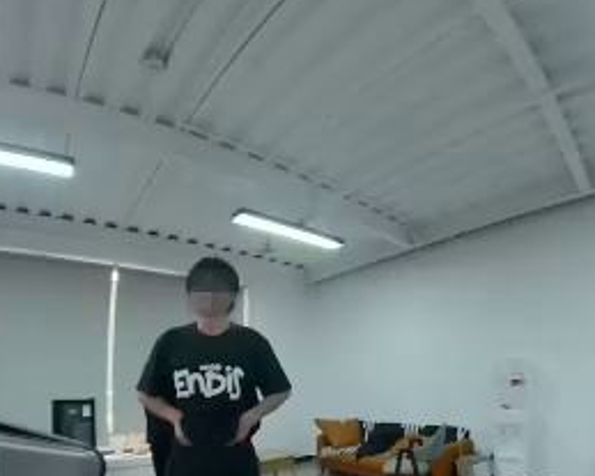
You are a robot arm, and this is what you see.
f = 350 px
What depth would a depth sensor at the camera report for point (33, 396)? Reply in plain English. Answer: The camera is separated from point (33, 396) by 2.69 m.
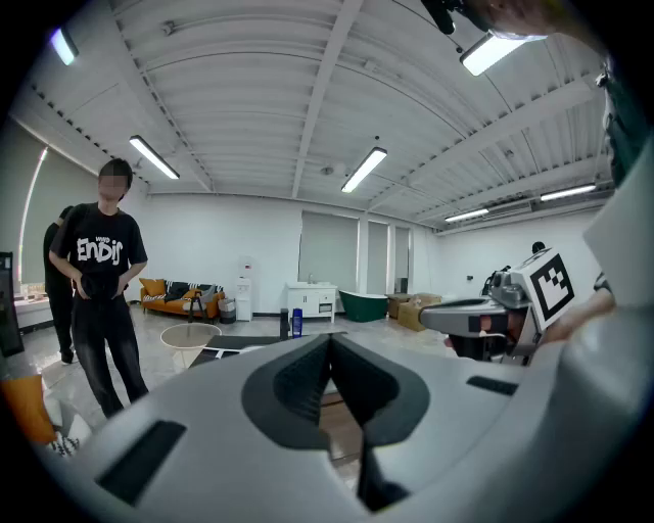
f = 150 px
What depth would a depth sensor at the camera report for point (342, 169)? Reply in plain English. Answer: The camera is separated from point (342, 169) by 1.92 m.
